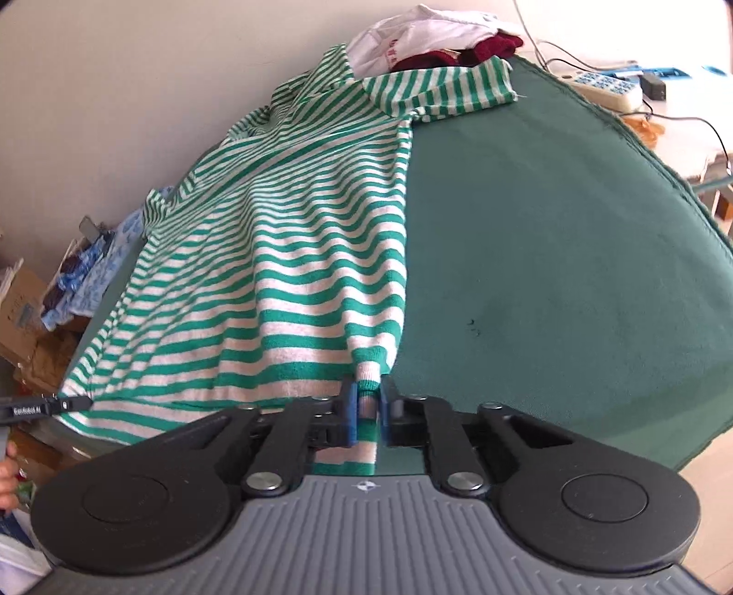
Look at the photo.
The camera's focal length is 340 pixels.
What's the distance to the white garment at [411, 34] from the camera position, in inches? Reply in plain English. That's 14.1 in.
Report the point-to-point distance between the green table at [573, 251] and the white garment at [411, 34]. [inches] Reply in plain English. I'd say 15.4 in.
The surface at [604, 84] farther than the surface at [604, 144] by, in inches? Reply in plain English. About 7.3 in further away.
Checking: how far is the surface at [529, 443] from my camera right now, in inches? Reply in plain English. It's roughly 2.8 in from the lens.
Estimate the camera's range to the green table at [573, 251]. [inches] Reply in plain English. I'd say 6.3 in.
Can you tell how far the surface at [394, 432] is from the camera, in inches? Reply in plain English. 3.7 in from the camera.
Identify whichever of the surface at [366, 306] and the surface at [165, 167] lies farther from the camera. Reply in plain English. The surface at [165, 167] is further.
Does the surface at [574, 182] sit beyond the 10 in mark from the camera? Nope.
